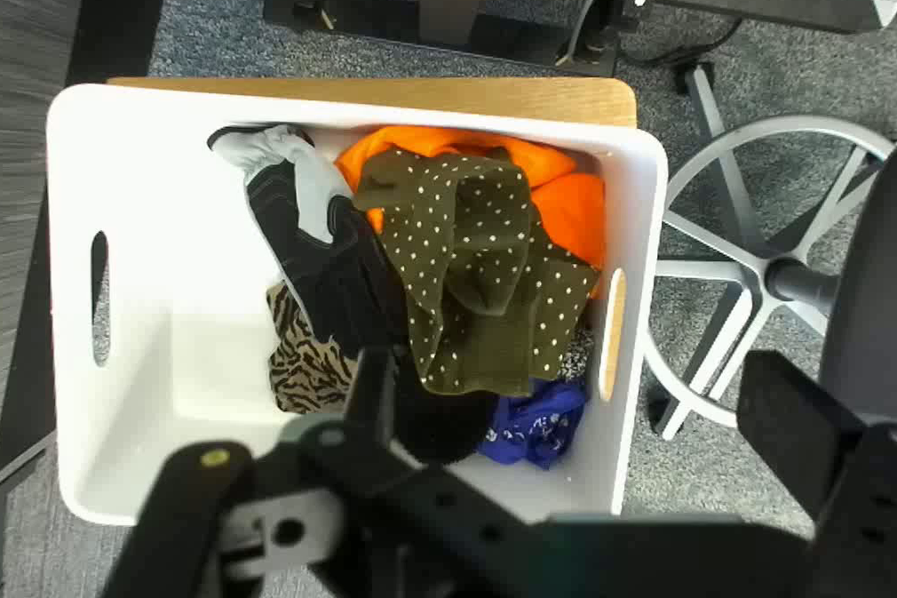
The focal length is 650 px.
**Determine the physical width of the blue cloth seen at (536, 426).**
Around 2.8 in

**Of the white box seen at (132, 127) and the tiger-striped cloth seen at (305, 362), which one is farther from the camera?**
The tiger-striped cloth

**What is the depth value of the black-and-grey glove seen at (321, 251)?**
Around 20.7 in

**Say how far the orange cloth seen at (572, 218) is from the white box seen at (132, 127).**
Around 13.0 in

